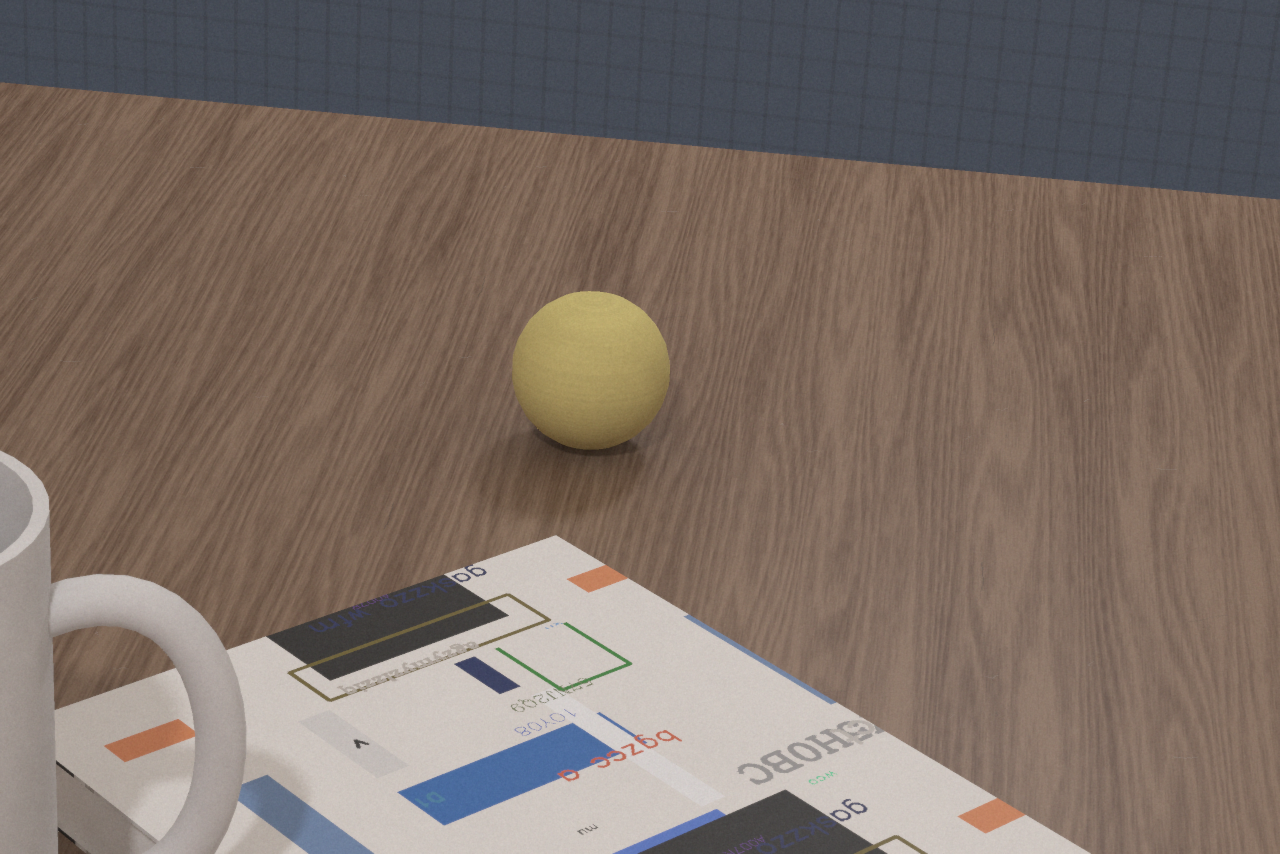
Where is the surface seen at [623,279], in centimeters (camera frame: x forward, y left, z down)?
(101.2, 0.5, -4.5)

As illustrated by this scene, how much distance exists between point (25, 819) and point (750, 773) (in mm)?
170

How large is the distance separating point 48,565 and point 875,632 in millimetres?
262

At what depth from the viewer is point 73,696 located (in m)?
0.77

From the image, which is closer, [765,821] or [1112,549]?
[765,821]

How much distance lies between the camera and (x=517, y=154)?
1.10 metres

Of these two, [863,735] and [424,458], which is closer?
[863,735]

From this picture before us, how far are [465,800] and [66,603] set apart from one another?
11.9cm

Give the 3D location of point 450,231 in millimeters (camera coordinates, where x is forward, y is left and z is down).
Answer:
(1039, 59, -61)

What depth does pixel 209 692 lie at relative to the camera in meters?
0.64

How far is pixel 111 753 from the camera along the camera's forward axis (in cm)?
71.7

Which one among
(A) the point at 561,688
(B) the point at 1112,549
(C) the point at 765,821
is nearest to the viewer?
(C) the point at 765,821

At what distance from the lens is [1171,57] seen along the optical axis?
10.300ft

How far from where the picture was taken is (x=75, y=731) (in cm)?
72.5

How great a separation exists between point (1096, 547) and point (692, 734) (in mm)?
173

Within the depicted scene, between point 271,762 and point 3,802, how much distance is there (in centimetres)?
10.4

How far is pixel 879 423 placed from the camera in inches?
36.59

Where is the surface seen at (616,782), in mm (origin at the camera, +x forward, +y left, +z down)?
(718, 5, 77)

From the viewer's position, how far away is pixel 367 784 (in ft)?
2.33

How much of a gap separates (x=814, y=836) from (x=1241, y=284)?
15.23 inches

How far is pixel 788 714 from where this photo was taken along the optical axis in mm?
748

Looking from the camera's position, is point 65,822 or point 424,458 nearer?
point 65,822

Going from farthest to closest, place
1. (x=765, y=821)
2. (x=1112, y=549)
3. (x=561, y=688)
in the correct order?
(x=1112, y=549) → (x=561, y=688) → (x=765, y=821)
